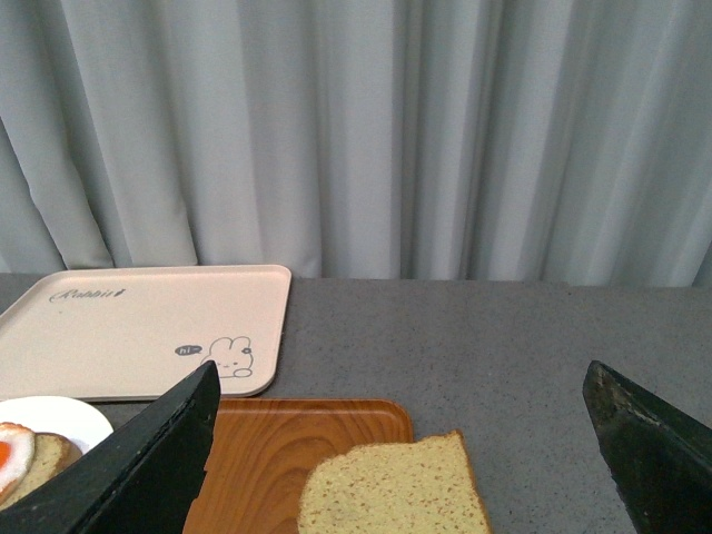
Tell me whether the fried egg is left or right of the end effector. Tell me briefly.

Relative to the gripper, the fried egg is on the left.

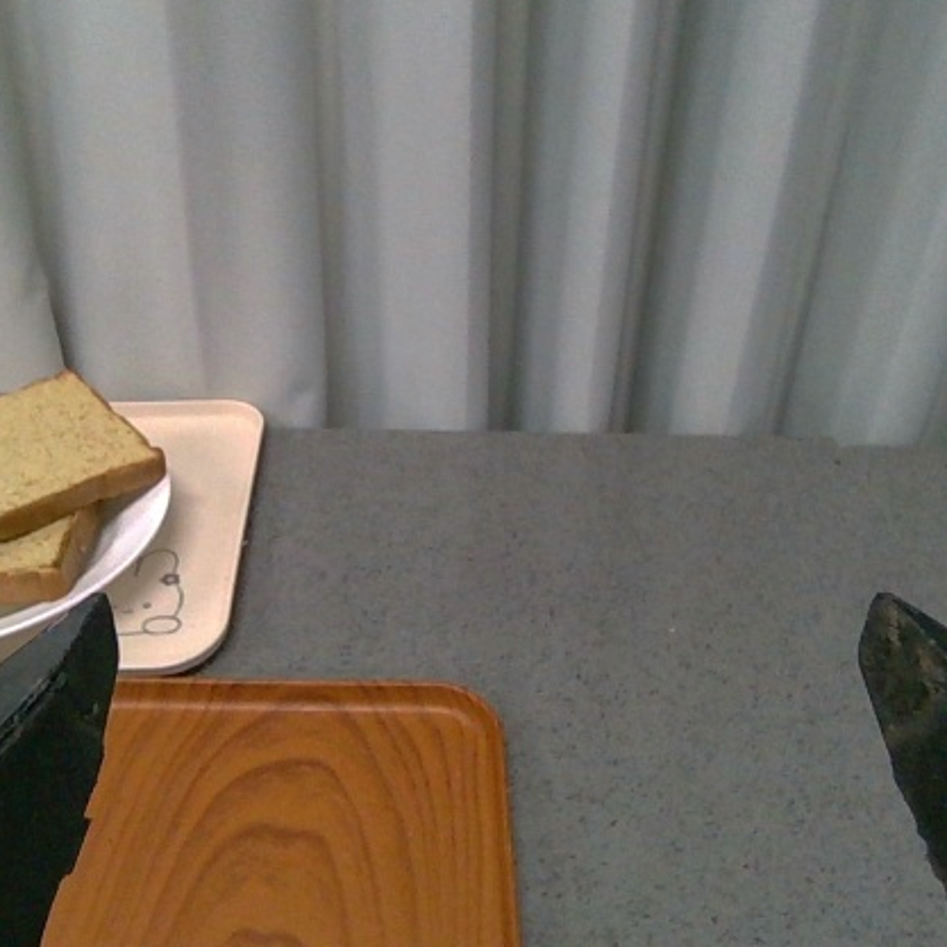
Tell me whether the orange tray at (x=266, y=811) is left or right of the end effector. Tell me briefly.

Relative to the gripper, the orange tray at (x=266, y=811) is on the left.

